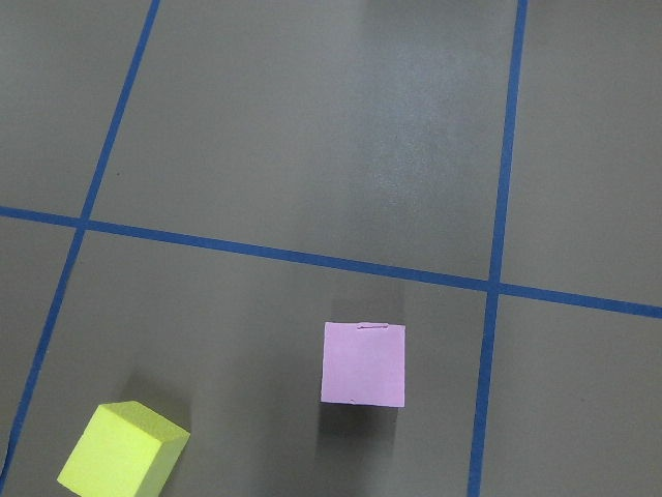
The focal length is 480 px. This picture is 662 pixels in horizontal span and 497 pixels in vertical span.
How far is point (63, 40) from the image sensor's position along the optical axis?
53.1 centimetres

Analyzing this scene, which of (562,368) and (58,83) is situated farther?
(58,83)

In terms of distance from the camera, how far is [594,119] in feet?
1.512

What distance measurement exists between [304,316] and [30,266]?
276 millimetres

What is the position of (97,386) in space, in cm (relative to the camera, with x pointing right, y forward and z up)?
(-21.2, 43.2, -12.7)

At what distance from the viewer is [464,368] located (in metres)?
0.413

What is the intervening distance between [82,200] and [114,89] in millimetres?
126

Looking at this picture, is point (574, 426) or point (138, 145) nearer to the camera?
point (574, 426)

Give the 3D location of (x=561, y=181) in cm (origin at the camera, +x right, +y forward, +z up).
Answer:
(21.6, 44.8, 6.1)

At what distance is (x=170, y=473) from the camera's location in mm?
406

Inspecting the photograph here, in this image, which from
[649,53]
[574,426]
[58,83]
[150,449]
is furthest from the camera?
[58,83]

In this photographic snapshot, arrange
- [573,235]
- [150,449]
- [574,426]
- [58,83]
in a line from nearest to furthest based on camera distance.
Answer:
[150,449] < [574,426] < [573,235] < [58,83]

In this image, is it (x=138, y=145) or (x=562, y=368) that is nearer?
(x=562, y=368)

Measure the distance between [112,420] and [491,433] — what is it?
0.999 feet

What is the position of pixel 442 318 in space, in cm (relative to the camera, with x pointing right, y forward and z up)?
(9.9, 42.5, -6.4)

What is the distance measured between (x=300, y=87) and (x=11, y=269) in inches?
13.36

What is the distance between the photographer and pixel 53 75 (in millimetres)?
521

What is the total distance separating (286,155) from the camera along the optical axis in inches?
18.73

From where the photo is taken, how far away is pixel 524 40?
48.8 cm

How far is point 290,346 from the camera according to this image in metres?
0.429

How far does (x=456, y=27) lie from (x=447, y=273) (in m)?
0.263

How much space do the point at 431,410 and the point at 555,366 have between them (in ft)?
0.370

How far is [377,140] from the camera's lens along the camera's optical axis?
0.472 m
